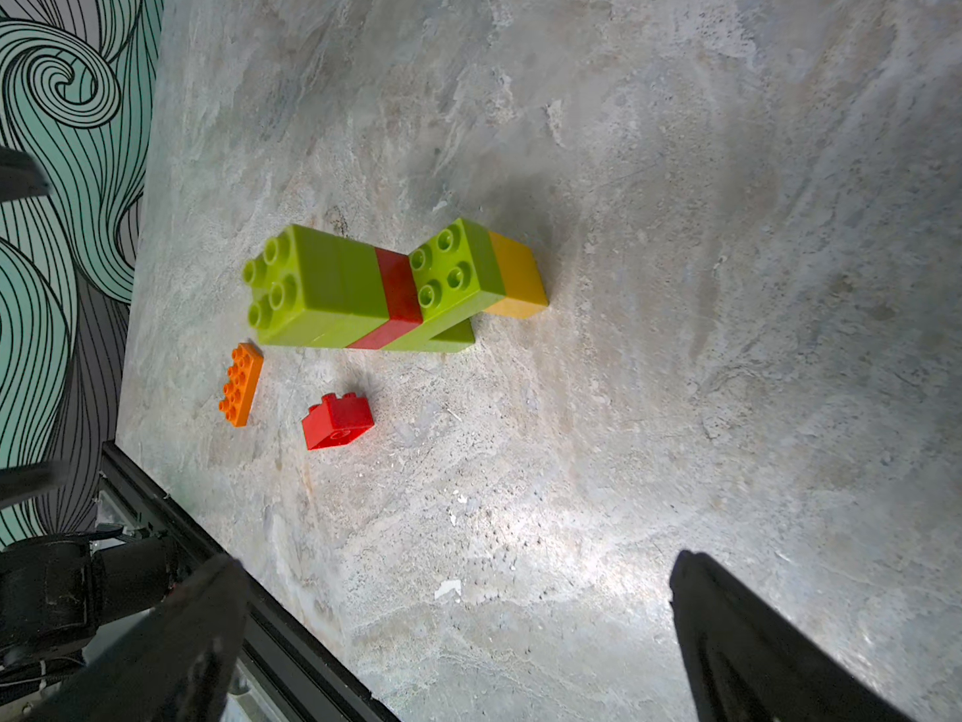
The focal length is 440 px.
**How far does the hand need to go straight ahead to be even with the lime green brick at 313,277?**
86 millimeters

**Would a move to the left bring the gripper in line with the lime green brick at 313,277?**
yes

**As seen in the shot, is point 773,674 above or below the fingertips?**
below

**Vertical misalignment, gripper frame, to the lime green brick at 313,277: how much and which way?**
up 32 millimeters

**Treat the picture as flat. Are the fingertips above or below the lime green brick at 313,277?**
below

